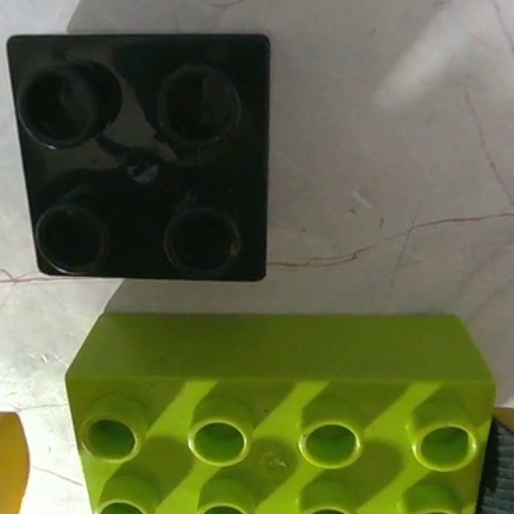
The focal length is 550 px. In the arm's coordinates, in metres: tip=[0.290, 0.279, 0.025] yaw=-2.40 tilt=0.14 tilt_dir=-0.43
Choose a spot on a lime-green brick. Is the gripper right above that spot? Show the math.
Lime-green brick: pixel (280, 379)
Going straight down, the gripper lands at: (246, 440)
Offset right in the picture ≈ 0.006 m
Offset up in the picture ≈ 0.017 m
Picture right, in the arm's axes = (cos(yaw), sin(yaw)) = (cos(-2.40), sin(-2.40)) = (-0.737, -0.675)
Picture up, in the arm's axes = (-sin(yaw), cos(yaw)) = (0.675, -0.737)
Move = offset right × picture right + offset up × picture up = 0.006 × (-0.737, -0.675) + 0.017 × (0.675, -0.737) = (0.007, -0.017) m
Goal = tip + move = (0.290, 0.279) + (0.007, -0.017) = (0.297, 0.262) m
Length of the move = √(0.007² + (-0.017)²) = 0.018 m
Lined up (within 0.02 m)? 0.018 < 0.02, so yes
